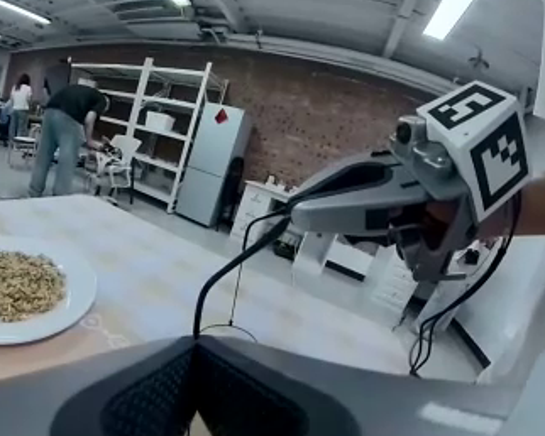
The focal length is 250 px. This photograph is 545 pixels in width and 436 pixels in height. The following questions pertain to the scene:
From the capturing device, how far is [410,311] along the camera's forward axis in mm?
2807

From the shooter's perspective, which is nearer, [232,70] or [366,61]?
[366,61]

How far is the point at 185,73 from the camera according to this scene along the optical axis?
2900mm

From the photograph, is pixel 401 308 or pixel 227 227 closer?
pixel 401 308

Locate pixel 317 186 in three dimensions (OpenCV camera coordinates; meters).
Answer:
(0.040, -0.027, 0.230)

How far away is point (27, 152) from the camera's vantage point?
2755 millimetres

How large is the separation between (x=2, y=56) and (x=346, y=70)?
695.3cm

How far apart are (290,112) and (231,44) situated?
50.72 inches

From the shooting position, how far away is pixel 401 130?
21.8 cm

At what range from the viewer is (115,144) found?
2641 millimetres

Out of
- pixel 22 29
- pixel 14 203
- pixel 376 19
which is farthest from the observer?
pixel 22 29

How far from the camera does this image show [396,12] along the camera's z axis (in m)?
2.24

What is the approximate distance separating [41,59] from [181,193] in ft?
16.67

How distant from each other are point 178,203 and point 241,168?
0.98 meters

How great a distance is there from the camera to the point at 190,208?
3.13m

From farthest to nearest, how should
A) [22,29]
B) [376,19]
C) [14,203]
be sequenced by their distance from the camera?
[22,29] → [376,19] → [14,203]

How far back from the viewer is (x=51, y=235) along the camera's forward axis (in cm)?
23.6

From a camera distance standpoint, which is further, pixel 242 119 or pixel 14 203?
pixel 242 119

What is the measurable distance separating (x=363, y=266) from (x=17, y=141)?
517.7 centimetres

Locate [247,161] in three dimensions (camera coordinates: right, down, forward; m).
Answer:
(-0.327, -0.805, 3.567)

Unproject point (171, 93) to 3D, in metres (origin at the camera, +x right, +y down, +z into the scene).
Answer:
(-1.434, -1.916, 3.387)

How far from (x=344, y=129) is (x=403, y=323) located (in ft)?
7.79

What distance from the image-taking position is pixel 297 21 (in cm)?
288.9
